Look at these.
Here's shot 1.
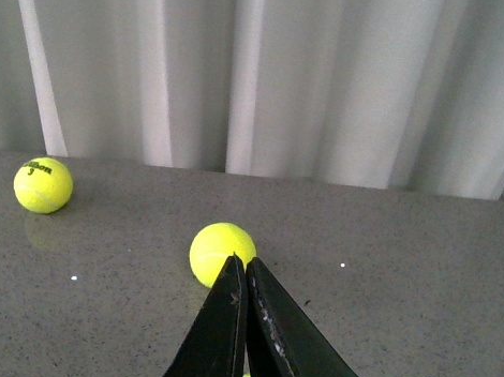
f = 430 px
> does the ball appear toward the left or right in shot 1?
Left.
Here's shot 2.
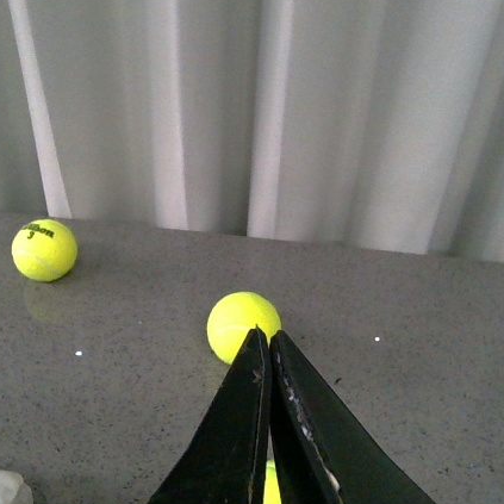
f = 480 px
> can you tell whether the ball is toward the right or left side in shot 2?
Left.
